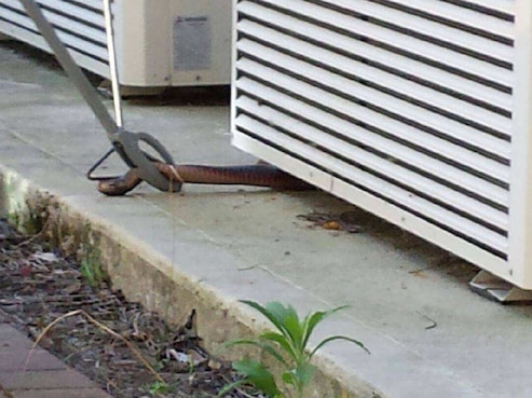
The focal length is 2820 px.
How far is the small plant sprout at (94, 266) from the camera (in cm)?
568.9
